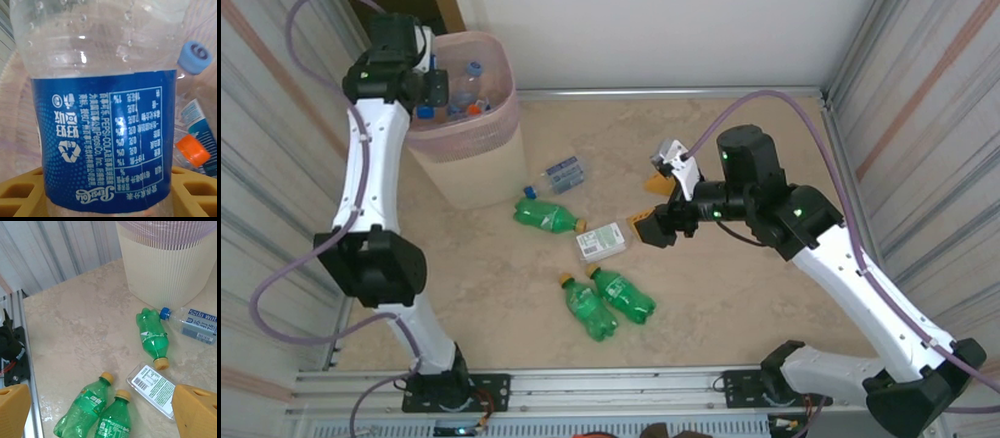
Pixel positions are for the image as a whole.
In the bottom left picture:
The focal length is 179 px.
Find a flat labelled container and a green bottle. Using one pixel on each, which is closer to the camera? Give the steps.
Flat labelled container: pixel (153, 389), depth ≈ 35.5 cm
Green bottle: pixel (153, 336), depth ≈ 40.6 cm
Depths: 35.5 < 40.6
Closer to the camera: flat labelled container
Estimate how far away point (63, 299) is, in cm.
64.7
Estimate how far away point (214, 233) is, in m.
0.352
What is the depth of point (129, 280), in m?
0.540
